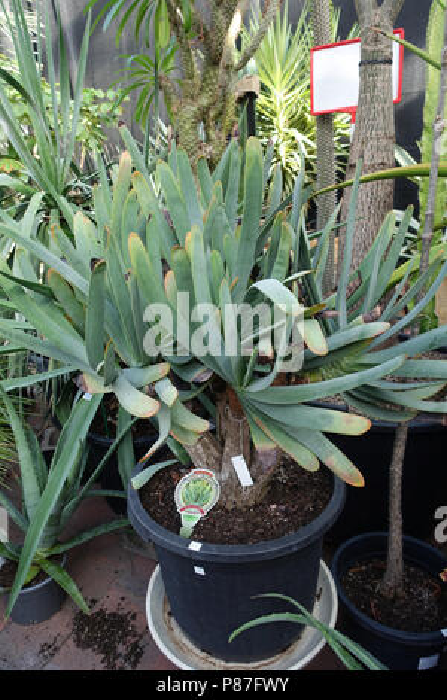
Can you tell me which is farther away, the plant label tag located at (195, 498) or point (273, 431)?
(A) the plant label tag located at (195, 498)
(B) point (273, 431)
A

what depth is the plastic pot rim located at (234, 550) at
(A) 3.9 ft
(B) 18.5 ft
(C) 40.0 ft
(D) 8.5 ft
A

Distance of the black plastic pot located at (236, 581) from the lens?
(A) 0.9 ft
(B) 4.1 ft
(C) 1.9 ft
B

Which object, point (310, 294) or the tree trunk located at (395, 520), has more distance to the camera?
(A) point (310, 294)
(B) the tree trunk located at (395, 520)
B

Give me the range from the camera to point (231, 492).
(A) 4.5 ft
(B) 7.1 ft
A

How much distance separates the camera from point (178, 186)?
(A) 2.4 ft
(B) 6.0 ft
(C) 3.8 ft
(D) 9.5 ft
C

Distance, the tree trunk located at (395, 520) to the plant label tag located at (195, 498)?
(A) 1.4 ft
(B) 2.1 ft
A

